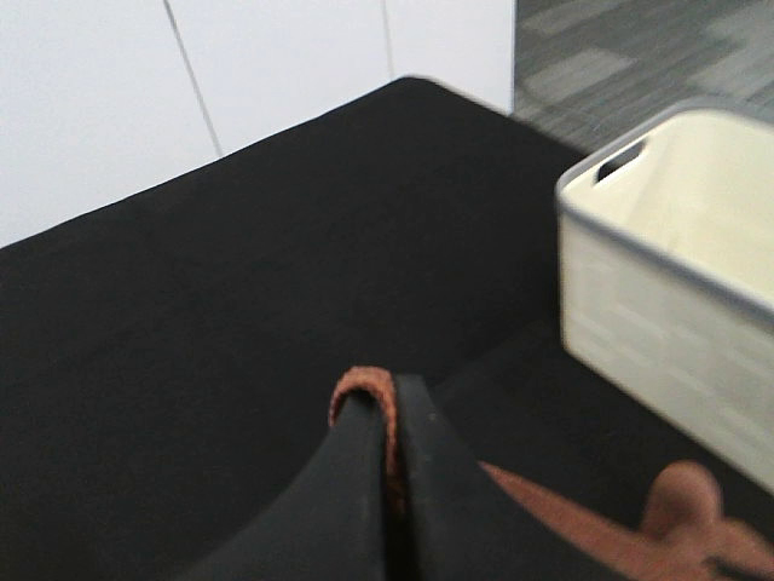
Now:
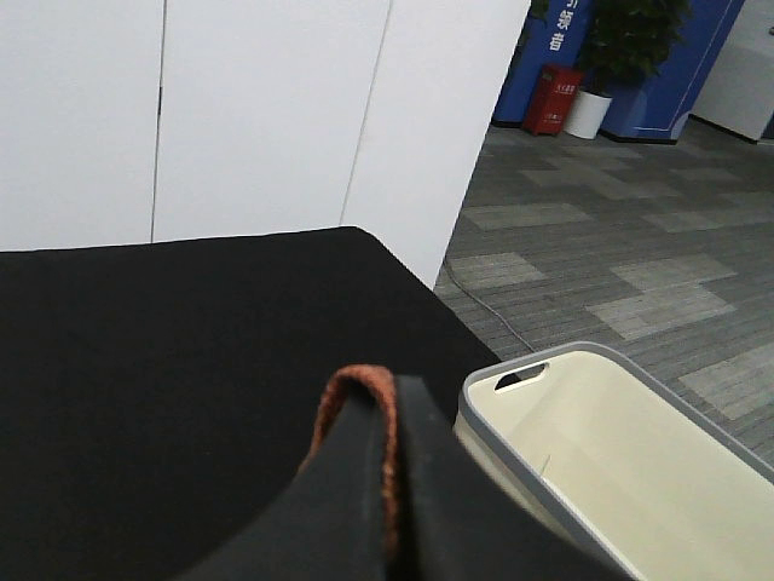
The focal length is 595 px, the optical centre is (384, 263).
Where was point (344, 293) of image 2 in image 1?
[418, 144]
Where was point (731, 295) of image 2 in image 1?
out of view
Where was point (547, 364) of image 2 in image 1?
[647, 140]
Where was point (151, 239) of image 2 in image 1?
[221, 153]
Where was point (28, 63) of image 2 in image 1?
[40, 18]
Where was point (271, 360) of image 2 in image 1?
[367, 229]
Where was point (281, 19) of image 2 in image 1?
out of view
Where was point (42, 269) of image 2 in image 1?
[138, 212]
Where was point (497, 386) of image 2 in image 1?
[598, 178]
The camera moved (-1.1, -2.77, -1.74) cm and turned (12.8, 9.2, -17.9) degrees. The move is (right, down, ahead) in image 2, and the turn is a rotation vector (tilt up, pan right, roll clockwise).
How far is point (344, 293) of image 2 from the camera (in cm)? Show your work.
Same point in image 1: (418, 144)
Lens distortion: small
Corrected for the turn = (418, 144) rotated by (-12.8, -9.2, 17.9) degrees = (338, 278)
Shift in y = 278 - 293 = -15 px
Pixels from centre = 278 - 263 = 15 px
Depth = (focal length * move down - pixels from centre * move ahead) / shift = (595 * (-2.77) - 15 * (-1.74)) / (-15) = (-1648.15 - (-26.1)) / (-15) = -1622.05 / (-15) = 108.1 cm
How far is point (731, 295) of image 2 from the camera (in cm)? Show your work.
Same point in image 1: out of view, so can't triangulate
Depth by eye ≈ 315.7 cm
